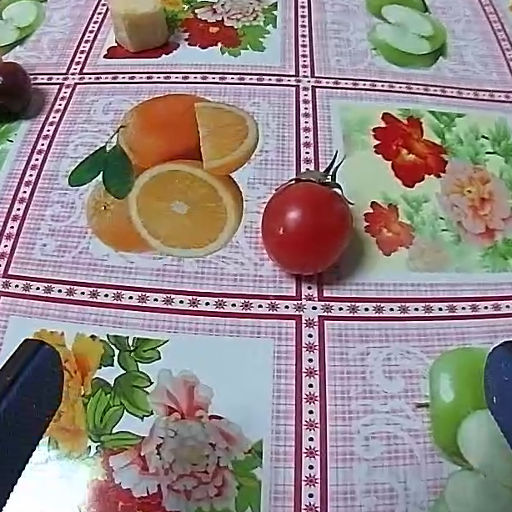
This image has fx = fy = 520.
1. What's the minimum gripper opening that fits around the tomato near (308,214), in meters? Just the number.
0.032
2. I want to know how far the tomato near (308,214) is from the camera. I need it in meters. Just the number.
0.175
